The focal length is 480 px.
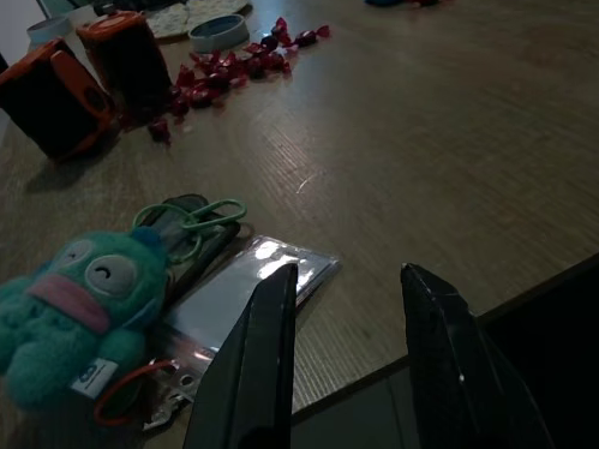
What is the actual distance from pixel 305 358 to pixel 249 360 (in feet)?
0.521

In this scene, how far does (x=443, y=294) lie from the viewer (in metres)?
0.093

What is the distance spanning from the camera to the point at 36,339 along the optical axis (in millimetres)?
219

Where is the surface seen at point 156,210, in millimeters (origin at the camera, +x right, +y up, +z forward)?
(-98, 9, 335)

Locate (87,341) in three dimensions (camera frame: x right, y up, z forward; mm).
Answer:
(-97, -53, 223)

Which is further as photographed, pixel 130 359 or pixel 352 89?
pixel 352 89

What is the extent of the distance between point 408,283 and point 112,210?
324 mm

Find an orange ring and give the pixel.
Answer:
(129,390)

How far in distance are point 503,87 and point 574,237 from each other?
0.588 feet

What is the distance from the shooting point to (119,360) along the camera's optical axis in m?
0.223

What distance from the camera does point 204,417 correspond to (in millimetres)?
71

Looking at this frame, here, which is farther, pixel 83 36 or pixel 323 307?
pixel 83 36

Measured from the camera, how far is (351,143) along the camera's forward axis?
14.57 inches

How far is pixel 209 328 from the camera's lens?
25.1 centimetres

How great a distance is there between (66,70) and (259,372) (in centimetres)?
45.6

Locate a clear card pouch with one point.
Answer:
[216,301]

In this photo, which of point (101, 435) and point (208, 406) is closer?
point (208, 406)

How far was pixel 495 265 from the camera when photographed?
0.243 metres

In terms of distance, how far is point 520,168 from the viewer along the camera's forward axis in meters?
0.296

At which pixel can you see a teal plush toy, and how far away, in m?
(63, 300), 0.228 m

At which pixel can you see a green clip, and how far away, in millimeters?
[189,216], 316 millimeters
